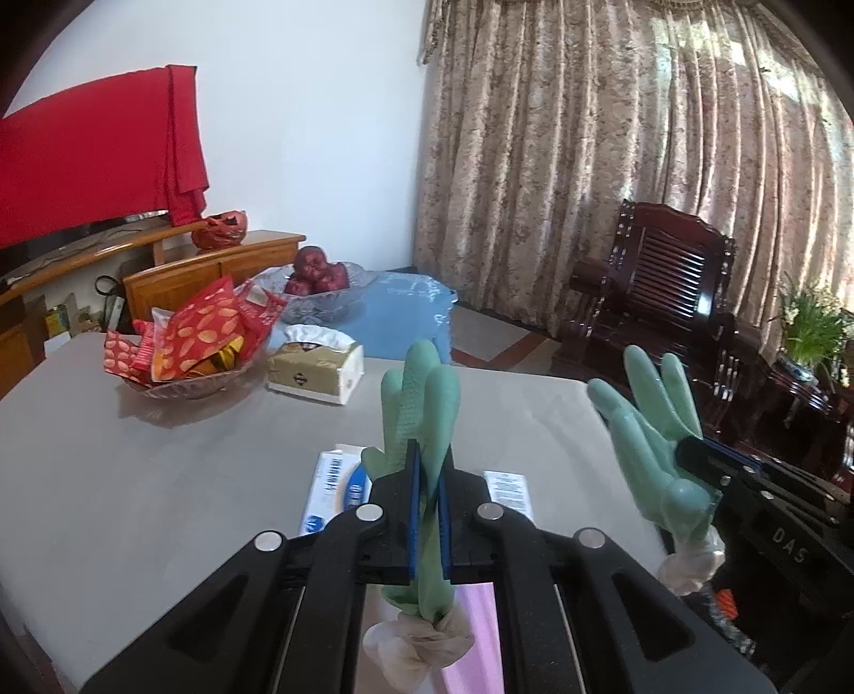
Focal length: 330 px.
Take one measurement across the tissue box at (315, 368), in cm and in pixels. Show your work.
Actual span ≈ 9.6 cm
Edges: (309, 397), (324, 327)
Span in the image = sqrt((324 - 309)^2 + (397 - 327)^2) = 72 px
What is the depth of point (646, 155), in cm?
126.9
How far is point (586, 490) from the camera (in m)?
0.314
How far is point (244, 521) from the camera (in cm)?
24.5
